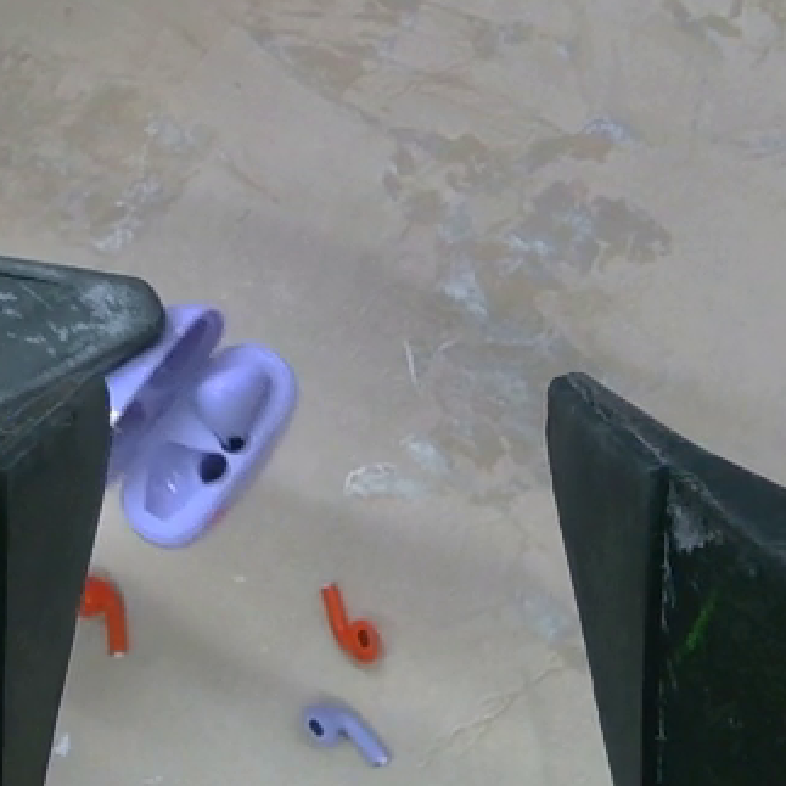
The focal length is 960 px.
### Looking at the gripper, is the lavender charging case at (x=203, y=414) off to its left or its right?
Left

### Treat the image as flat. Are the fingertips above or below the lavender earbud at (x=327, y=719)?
Above

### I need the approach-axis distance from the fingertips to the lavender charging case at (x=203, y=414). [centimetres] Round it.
3cm

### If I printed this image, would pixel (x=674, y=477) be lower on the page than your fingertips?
Yes

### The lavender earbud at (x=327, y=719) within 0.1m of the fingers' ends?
No

